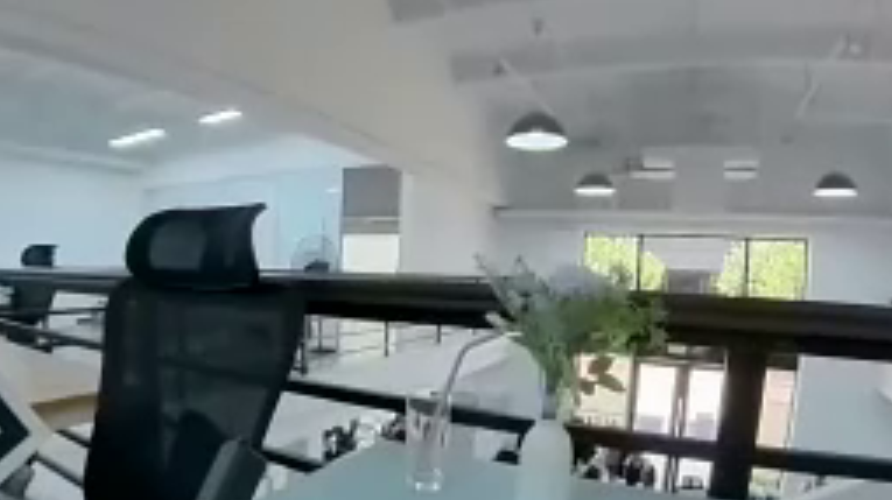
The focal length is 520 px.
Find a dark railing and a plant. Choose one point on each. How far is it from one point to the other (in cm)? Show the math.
Dark railing: at (757, 337), depth ≈ 66.0 cm
Plant: at (571, 319), depth ≈ 58.0 cm
Gap across the image ≈ 31.2 cm
Depth gap = 66.0 − 58.0 = 8.0 cm
Straight-line distance = √(gap across the image² + depth gap²) = √(31.2² + 8.0²) = 32.2 cm
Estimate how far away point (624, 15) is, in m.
4.325
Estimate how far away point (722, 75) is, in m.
4.807
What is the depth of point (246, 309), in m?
0.895
